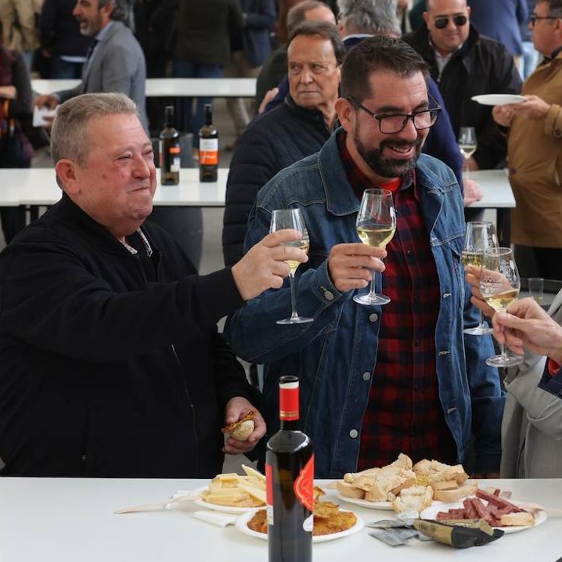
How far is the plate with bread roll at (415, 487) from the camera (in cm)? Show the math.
Edges: (345, 474), (470, 496)
Real size ≈ 23.8 cm
Apparent size = √((470 − 345)² + (496 − 474)²) = 127 px
Focal length ≈ 1290 px
Depth = focal length × real size / apparent size = 1290 × 23.8 / 127 = 241.7 cm
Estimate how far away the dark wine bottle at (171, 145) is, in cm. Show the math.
Edges: (168, 106), (170, 185)
Real size ≈ 36.6 cm
Apparent size = √((170 − 168)² + (185 − 106)²) = 79 px
Depth = focal length × real size / apparent size = 1290 × 36.6 / 79 = 597.6 cm
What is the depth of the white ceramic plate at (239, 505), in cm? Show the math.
Edges: (198, 495), (262, 506)
Real size ≈ 12.0 cm
Apparent size = √((262 − 198)² + (506 − 495)²) = 65 px
Depth = focal length × real size / apparent size = 1290 × 12.0 / 65 = 238.2 cm
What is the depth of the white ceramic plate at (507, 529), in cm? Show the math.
Edges: (420, 516), (549, 516)
Real size ≈ 23.6 cm
Apparent size = 549 − 420 = 129 px
Depth = focal length × real size / apparent size = 1290 × 23.6 / 129 = 236.0 cm
